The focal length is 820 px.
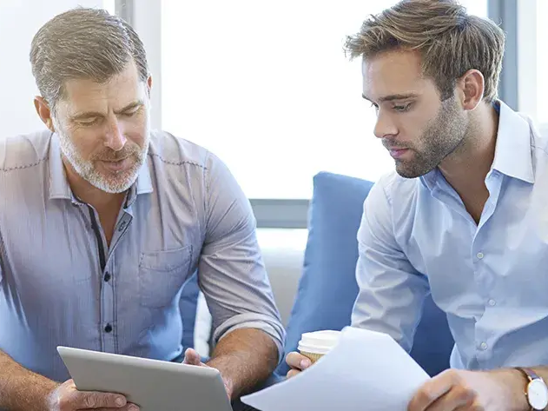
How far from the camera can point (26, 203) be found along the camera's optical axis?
1.70m

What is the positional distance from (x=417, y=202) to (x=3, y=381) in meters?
0.84

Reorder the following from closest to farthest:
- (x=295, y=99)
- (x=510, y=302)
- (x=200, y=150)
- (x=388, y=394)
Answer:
(x=388, y=394) → (x=510, y=302) → (x=200, y=150) → (x=295, y=99)

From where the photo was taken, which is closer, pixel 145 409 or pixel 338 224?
pixel 145 409

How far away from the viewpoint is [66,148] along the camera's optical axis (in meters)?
1.67

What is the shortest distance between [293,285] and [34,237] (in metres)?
0.71

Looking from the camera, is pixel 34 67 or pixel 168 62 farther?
pixel 168 62

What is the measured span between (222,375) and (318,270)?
0.48 m

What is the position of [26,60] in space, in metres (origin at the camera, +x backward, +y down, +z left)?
(-2.19, -0.39, 0.66)

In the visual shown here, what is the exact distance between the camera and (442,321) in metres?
1.83

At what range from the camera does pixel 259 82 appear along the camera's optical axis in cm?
269

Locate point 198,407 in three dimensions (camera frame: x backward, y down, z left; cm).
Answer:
(-124, 31, 11)

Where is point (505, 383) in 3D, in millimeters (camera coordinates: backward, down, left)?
(-1211, 260, -337)

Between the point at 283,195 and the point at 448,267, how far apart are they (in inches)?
45.4

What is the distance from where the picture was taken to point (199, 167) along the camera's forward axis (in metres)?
1.81

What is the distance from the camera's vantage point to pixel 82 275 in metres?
1.70

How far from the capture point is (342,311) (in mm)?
1856

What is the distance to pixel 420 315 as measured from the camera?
67.8 inches

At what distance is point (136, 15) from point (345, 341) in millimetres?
1998

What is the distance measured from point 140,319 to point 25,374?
1.09 feet

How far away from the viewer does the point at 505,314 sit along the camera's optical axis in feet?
4.99

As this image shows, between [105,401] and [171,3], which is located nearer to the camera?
[105,401]

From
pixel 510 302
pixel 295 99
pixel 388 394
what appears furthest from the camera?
pixel 295 99
